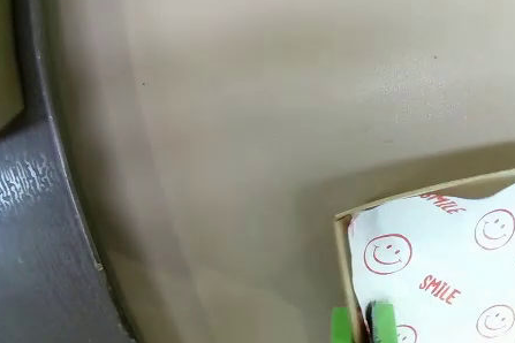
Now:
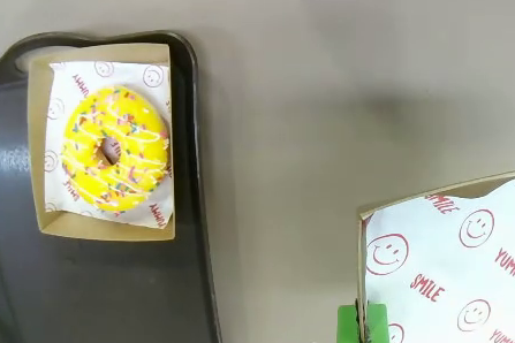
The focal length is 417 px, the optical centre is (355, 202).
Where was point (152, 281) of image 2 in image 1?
[24, 260]
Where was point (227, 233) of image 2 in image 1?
[125, 121]
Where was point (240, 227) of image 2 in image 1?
[148, 101]
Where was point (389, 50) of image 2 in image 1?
out of view
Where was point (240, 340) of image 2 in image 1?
out of view
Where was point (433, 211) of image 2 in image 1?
moved
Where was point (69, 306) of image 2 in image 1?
out of view
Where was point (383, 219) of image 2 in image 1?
moved
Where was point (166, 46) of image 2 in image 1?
out of view
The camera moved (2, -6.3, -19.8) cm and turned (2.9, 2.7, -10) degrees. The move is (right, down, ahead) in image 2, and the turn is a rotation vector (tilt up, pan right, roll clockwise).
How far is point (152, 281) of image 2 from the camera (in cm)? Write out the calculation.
Match in image 1: (24, 260)
Lens distortion: too large to triangulate
Depth: about 33.6 cm
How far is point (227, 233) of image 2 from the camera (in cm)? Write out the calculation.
Match in image 1: (125, 121)
Lens distortion: too large to triangulate
Depth: about 33.3 cm
